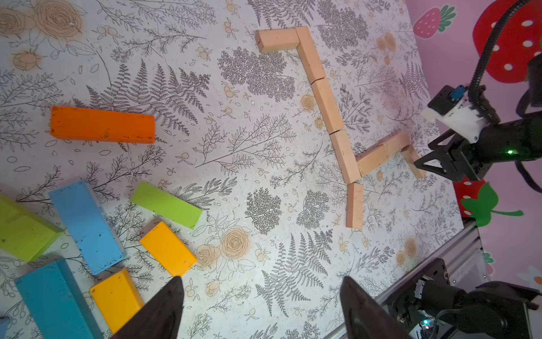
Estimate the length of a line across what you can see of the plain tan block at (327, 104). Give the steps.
Actual size ≈ 8.9 cm
Opposite edges: (318, 80), (337, 130)
Size in pixels = √((337 − 318)² + (130 − 80)²) = 53 px
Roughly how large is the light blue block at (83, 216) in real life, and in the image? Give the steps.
Actual size ≈ 8.6 cm
Opposite edges: (66, 186), (111, 265)
Size in pixels = √((111 − 66)² + (265 − 186)²) = 91 px
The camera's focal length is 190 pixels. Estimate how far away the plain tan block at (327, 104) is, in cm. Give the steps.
Distance from the camera = focal length × actual size / size in pixels = 190 × 8.9 / 53 = 31.9 cm
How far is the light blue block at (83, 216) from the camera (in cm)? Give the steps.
Distance from the camera = focal length × actual size / size in pixels = 190 × 8.6 / 91 = 18.0 cm
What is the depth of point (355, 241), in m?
0.34
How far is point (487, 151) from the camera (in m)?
0.29
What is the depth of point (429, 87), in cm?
52.5
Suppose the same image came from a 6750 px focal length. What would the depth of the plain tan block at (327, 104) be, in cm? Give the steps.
Distance from the camera = focal length × actual size / size in pixels = 6750 × 8.9 / 53 = 1133.5 cm
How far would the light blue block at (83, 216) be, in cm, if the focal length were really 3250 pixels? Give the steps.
Distance from the camera = focal length × actual size / size in pixels = 3250 × 8.6 / 91 = 307.1 cm
